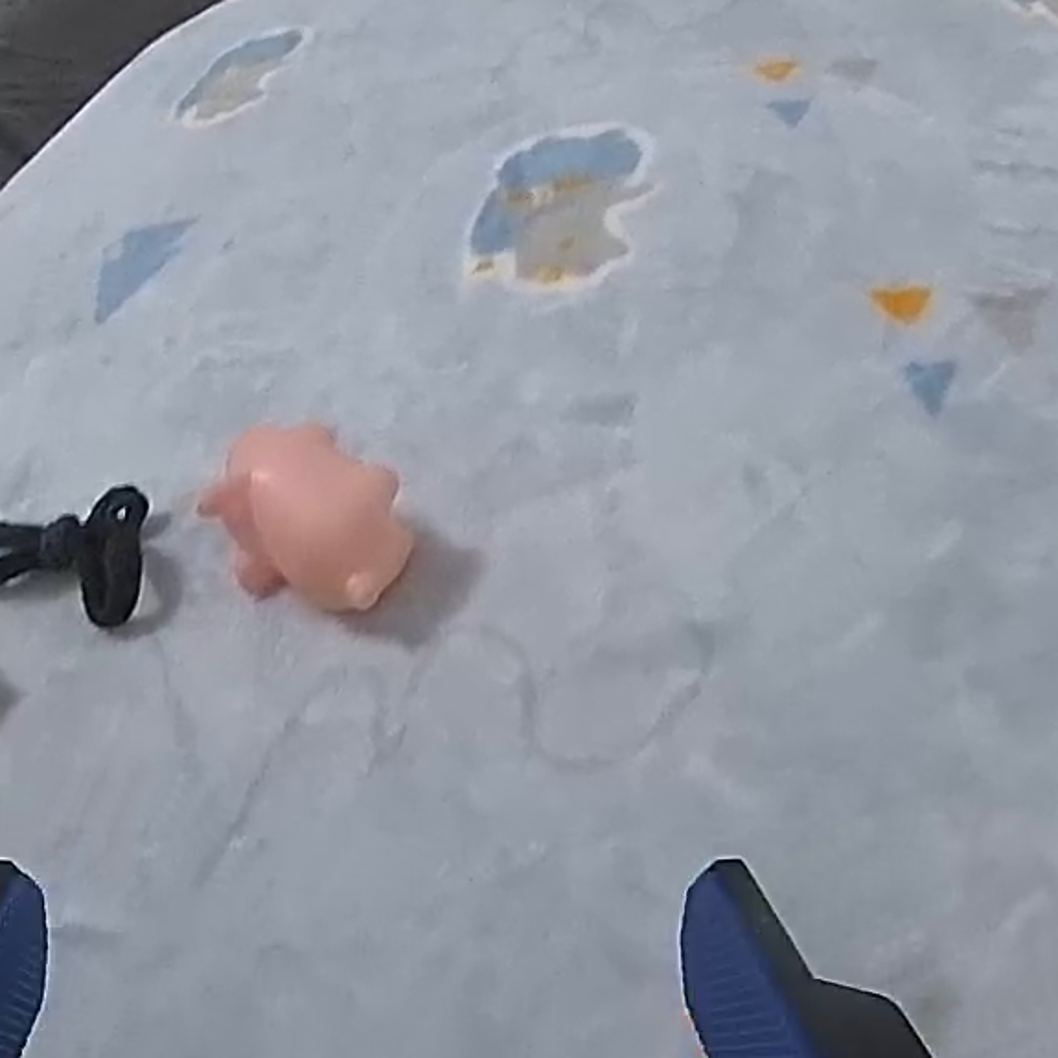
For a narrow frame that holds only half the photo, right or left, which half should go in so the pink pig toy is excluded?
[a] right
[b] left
a
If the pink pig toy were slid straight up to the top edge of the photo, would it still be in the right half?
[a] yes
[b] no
b
